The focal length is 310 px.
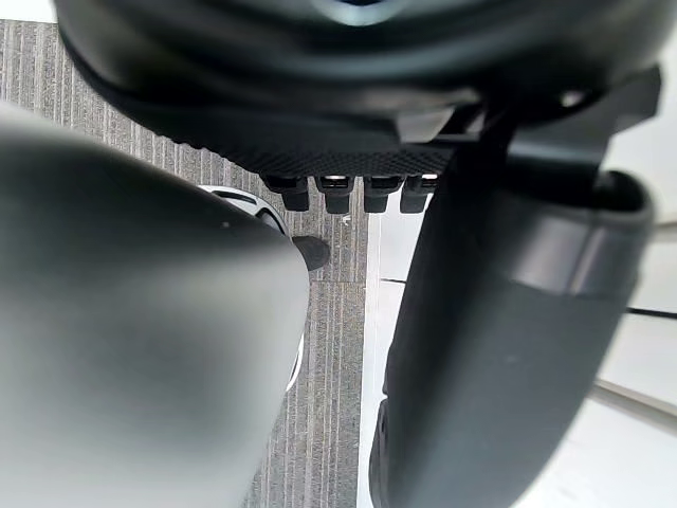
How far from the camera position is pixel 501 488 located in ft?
0.205

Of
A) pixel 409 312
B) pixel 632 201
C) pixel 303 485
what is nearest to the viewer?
pixel 632 201

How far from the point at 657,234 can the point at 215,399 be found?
0.167 meters

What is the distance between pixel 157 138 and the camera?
1.841 ft

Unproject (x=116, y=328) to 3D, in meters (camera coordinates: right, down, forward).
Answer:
(-0.050, 0.013, 0.066)

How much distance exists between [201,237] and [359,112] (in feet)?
0.231

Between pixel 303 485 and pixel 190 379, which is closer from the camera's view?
pixel 190 379

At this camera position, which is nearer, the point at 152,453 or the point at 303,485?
the point at 152,453

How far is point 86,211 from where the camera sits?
0.244 feet

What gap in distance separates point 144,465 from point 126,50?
77 millimetres

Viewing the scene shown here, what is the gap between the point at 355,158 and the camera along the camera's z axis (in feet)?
0.225

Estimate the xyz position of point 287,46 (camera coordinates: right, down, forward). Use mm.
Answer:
(-9, -30, 44)

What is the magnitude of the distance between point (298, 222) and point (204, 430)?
0.561 meters

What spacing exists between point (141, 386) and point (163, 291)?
2.5cm

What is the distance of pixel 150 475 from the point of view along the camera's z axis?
6.7 cm

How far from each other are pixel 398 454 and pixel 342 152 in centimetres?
6.4

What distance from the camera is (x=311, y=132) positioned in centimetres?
5.9

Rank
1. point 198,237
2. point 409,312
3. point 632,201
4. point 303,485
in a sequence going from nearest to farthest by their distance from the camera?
point 632,201 → point 409,312 → point 198,237 → point 303,485

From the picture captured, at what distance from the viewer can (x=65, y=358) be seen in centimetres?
5.6

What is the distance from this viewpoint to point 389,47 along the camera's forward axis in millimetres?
43

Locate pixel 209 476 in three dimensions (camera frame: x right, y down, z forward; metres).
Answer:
(-0.041, 0.059, 0.088)

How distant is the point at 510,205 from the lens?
4.4 cm
